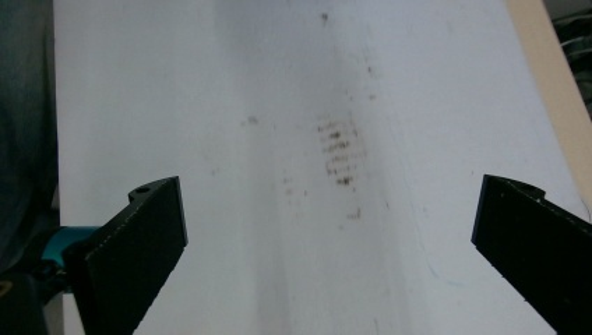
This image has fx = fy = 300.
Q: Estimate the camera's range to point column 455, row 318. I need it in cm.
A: 27.5 cm
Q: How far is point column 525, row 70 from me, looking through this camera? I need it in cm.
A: 36.3 cm
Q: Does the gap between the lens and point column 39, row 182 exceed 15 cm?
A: yes
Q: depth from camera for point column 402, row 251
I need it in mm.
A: 281 mm
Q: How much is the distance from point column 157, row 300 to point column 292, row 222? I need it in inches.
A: 4.9 in
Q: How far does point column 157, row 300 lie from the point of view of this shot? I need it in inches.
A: 9.3 in
